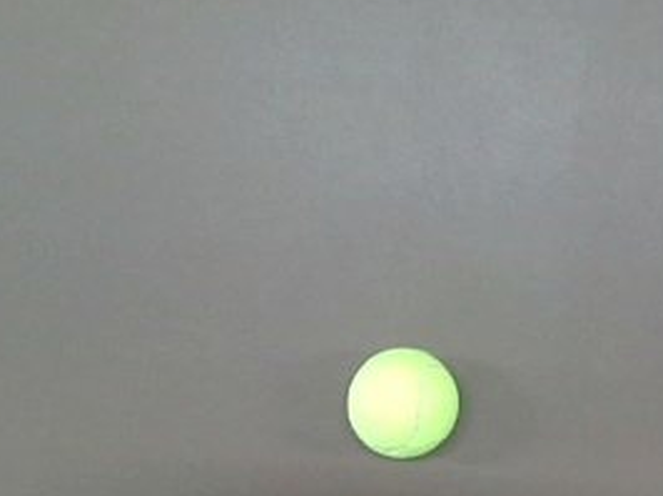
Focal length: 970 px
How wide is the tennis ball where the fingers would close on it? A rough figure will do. about 66 mm
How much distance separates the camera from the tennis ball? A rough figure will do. about 561 mm
